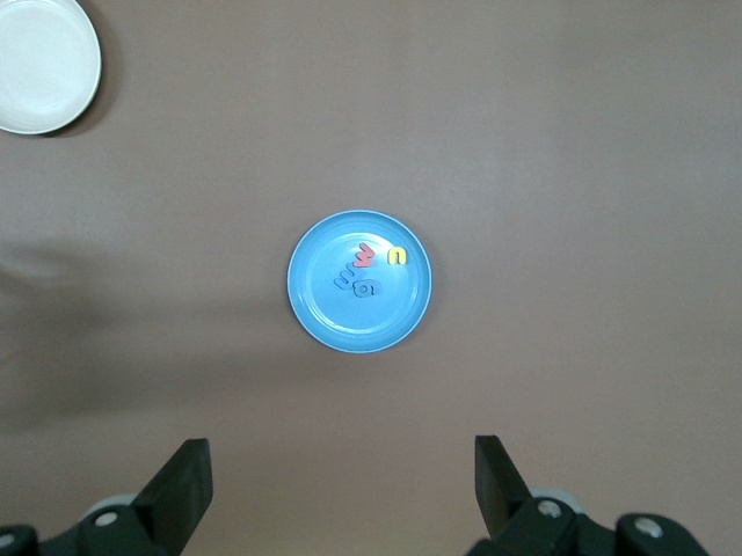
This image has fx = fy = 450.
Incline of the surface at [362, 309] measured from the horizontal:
1°
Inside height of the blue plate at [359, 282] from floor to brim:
1.8 centimeters
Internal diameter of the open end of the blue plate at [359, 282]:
18.5 centimeters
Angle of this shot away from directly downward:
5°
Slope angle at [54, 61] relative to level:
1°
